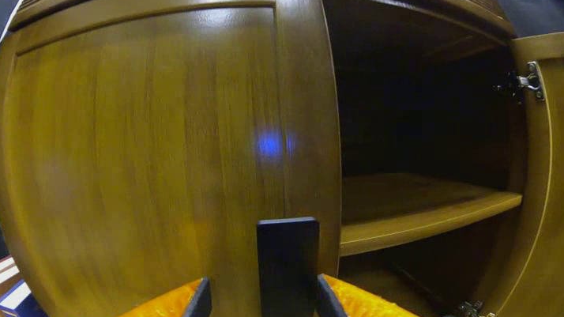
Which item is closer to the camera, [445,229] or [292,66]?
[292,66]

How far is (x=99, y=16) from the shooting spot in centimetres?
11.5

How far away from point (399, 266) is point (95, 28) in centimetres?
65.5

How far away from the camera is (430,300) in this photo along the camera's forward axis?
34.6 cm

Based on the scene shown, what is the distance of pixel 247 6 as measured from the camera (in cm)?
13.5

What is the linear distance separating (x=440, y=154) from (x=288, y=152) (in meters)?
0.354

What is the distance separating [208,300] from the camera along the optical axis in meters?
0.120

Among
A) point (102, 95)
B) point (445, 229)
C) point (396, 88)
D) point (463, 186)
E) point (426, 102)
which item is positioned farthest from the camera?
point (396, 88)

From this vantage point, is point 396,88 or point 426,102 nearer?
point 426,102

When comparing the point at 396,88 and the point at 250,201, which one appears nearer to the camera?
the point at 250,201

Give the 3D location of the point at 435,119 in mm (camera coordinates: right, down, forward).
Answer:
(268, -79, 378)

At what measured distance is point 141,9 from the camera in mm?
121

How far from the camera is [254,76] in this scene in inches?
5.39

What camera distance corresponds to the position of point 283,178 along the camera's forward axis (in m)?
0.141

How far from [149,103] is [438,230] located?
0.760 ft

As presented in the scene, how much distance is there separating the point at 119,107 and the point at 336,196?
14.2 centimetres

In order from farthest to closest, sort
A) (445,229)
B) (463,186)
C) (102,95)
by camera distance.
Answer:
(463,186) → (445,229) → (102,95)

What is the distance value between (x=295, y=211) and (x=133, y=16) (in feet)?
0.585

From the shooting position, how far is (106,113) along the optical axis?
0.121 metres

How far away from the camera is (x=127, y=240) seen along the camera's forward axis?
0.415 feet

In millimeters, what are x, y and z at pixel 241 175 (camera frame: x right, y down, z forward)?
(-22, 11, 137)

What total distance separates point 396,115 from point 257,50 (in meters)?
0.451

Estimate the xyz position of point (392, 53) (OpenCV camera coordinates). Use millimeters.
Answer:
(166, -178, 320)
